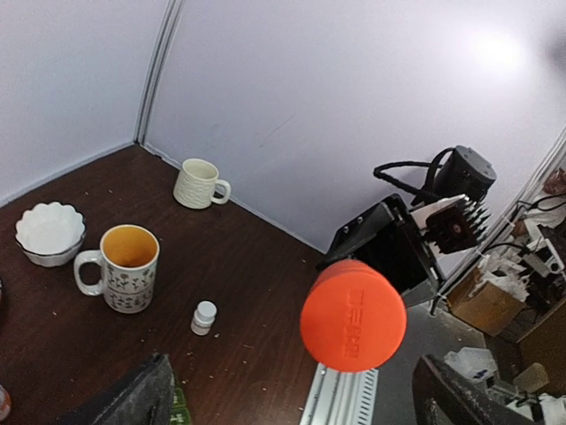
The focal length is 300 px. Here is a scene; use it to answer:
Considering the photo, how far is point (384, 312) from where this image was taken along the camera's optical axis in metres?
0.13

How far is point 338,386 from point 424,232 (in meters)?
0.36

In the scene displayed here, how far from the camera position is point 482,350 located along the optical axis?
601 mm

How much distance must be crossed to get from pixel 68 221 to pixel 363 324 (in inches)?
22.07

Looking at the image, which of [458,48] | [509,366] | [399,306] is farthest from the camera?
[509,366]

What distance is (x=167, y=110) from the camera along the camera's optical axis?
31.06 inches

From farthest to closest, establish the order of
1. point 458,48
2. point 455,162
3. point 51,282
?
point 458,48, point 51,282, point 455,162

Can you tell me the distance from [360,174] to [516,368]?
2633 millimetres

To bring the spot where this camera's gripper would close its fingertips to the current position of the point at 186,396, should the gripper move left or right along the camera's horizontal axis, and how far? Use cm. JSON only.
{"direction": "left", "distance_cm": 15.2}

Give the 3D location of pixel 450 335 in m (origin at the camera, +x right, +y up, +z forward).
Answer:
(0.447, -0.318, 0.713)

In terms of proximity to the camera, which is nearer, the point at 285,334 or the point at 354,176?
the point at 285,334

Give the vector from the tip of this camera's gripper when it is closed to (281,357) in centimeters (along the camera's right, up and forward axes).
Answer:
(-1.7, -18.3, 39.0)

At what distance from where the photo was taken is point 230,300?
53.4 cm

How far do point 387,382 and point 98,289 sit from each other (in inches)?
21.80

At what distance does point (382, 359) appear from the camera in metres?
0.13

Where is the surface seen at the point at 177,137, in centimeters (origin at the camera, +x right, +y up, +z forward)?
(-33.8, 24.8, 81.9)

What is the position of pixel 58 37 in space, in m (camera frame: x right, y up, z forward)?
(-0.459, 0.363, 0.387)

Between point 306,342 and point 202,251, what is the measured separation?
497mm

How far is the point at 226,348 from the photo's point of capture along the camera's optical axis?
45.3 cm

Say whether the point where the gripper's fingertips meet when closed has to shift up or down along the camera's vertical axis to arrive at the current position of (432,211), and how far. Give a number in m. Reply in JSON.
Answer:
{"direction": "up", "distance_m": 0.062}

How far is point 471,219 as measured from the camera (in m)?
0.18

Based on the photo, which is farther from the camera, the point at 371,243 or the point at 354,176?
the point at 354,176

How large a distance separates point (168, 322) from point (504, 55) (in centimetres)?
86.7

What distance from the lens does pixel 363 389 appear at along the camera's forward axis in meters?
0.48

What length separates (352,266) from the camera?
152 mm

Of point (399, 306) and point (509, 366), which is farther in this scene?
point (509, 366)

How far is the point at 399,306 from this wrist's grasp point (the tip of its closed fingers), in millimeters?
63
